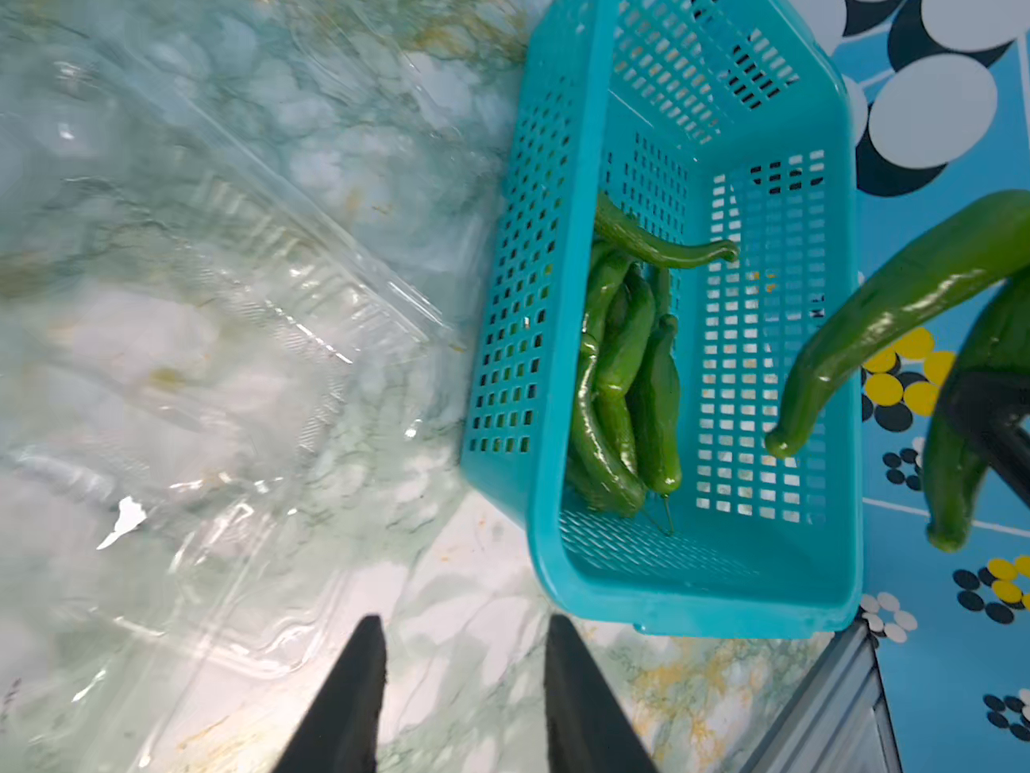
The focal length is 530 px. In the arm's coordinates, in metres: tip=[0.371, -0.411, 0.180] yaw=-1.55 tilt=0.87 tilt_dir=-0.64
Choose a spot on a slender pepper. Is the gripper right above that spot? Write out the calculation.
Slender pepper: pixel (997, 234)
Spot straight below the gripper: (232, 536)
Gap right in the image ~ 0.156 m
Gap up in the image ~ 0.089 m
Image right, in the arm's axes = (cos(yaw), sin(yaw)) = (cos(-1.55), sin(-1.55)) = (0.021, -1.000)
Image up, in the arm's axes = (-sin(yaw), cos(yaw)) = (1.000, 0.021)
Move = gap right * image right + gap up * image up = 0.156 * (0.021, -1.000) + 0.089 * (1.000, 0.021) = (0.092, -0.154) m
Target = tip + move = (0.371, -0.411) + (0.092, -0.154) = (0.463, -0.565) m
Distance to move = sqrt(0.092**2 + (-0.154)**2) = 0.179 m
Lined up (within 0.02 m)? 0.179 >= 0.02, so no
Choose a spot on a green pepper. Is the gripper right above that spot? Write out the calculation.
Green pepper: pixel (653, 396)
Spot straight below the gripper: (232, 536)
Gap right in the image ~ 0.210 m
Gap up in the image ~ 0.059 m
Image right, in the arm's axes = (cos(yaw), sin(yaw)) = (cos(-1.55), sin(-1.55)) = (0.021, -1.000)
Image up, in the arm's axes = (-sin(yaw), cos(yaw)) = (1.000, 0.021)
Move = gap right * image right + gap up * image up = 0.210 * (0.021, -1.000) + 0.059 * (1.000, 0.021) = (0.063, -0.209) m
Target = tip + move = (0.371, -0.411) + (0.063, -0.209) = (0.434, -0.620) m
Distance to move = sqrt(0.063**2 + (-0.209)**2) = 0.218 m
Lined up (within 0.02 m)? 0.218 >= 0.02, so no
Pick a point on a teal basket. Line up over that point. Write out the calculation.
Teal basket: pixel (680, 98)
Spot straight below the gripper: (232, 536)
Gap right in the image ~ 0.294 m
Gap up in the image ~ 0.274 m
Image right, in the arm's axes = (cos(yaw), sin(yaw)) = (cos(-1.55), sin(-1.55)) = (0.021, -1.000)
Image up, in the arm's axes = (-sin(yaw), cos(yaw)) = (1.000, 0.021)
Move = gap right * image right + gap up * image up = 0.294 * (0.021, -1.000) + 0.274 * (1.000, 0.021) = (0.280, -0.288) m
Target = tip + move = (0.371, -0.411) + (0.280, -0.288) = (0.651, -0.699) m
Distance to move = sqrt(0.280**2 + (-0.288)**2) = 0.402 m
Lined up already (within 0.02 m)? 0.402 >= 0.02, so no
